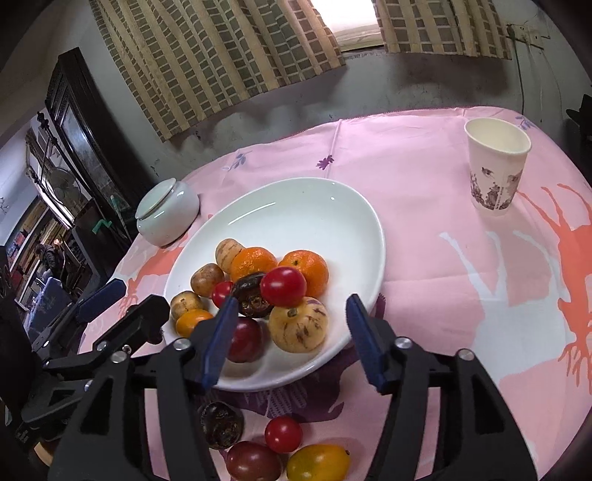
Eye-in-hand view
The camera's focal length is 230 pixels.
Roughly how far is point (411, 63) from point (400, 333) in the actual scene?
Measured point to point, point (411, 63) and point (400, 333) are 85.3 centimetres apart.

Could you estimate how far point (142, 98) is from the camera?
Along the camera's viewing axis, point (142, 98) is 75.3 centimetres out.

distance from camera to point (400, 333)?
Seen from the camera, point (400, 333) lies at a depth of 15.0 centimetres.

Give me the range from the camera to point (411, 63).
The distance from the camera to point (411, 63) is 52.7 centimetres.

How far does the camera sit from point (140, 228)?
The camera's distance to point (140, 228) comes out to 36.0 centimetres.

does the camera sit more than 60 centimetres from point (244, 167)
(Y/N)
N

